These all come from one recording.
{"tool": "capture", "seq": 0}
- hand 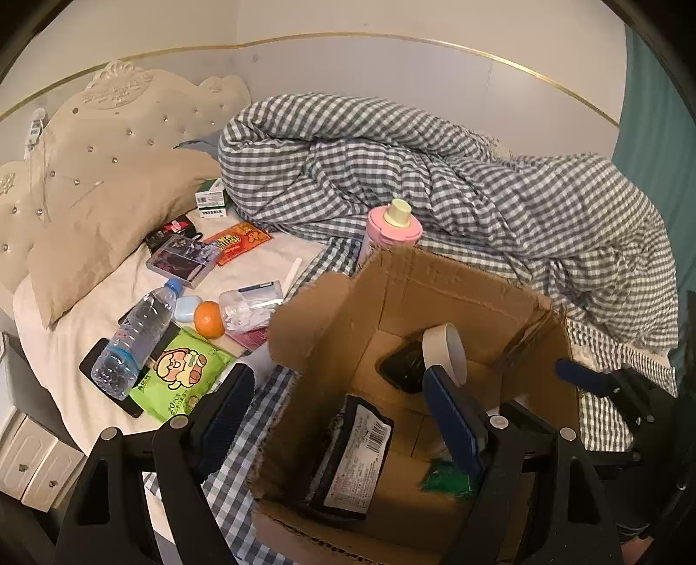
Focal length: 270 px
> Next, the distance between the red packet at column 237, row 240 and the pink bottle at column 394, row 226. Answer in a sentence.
From the red packet at column 237, row 240 to the pink bottle at column 394, row 226 it is 33.7 centimeters.
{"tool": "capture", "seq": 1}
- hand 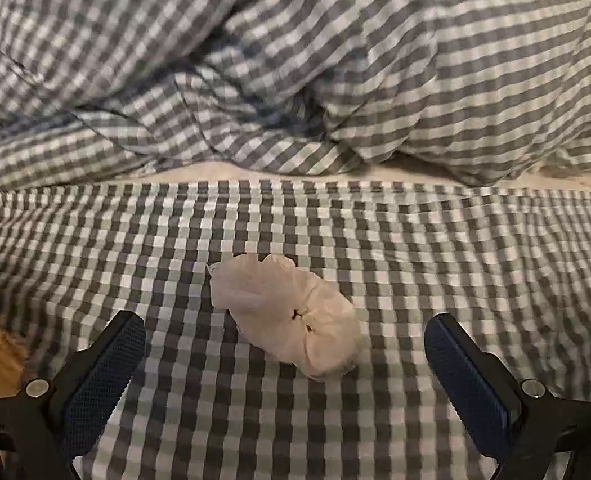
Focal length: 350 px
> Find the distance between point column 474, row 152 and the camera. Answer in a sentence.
In this image, the depth of point column 474, row 152 is roughly 25.0 centimeters.
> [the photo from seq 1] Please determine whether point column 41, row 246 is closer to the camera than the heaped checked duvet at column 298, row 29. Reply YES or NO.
NO
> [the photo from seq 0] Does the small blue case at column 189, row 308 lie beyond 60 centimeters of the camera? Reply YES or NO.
NO
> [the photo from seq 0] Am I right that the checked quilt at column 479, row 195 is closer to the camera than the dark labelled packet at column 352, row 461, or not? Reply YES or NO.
NO
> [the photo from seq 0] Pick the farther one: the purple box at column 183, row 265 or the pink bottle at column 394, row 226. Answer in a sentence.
Ranking the purple box at column 183, row 265 and the pink bottle at column 394, row 226 by depth, the farther comes out as the purple box.
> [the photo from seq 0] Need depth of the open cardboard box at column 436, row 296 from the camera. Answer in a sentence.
Along the camera's viewing axis, the open cardboard box at column 436, row 296 is 30.6 centimeters out.
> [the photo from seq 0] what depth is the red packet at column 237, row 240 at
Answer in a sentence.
The camera's distance to the red packet at column 237, row 240 comes out to 53.1 centimeters.
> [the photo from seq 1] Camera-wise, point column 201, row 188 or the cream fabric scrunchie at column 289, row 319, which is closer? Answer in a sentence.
Between the cream fabric scrunchie at column 289, row 319 and point column 201, row 188, the nearer to the camera turns out to be the cream fabric scrunchie at column 289, row 319.
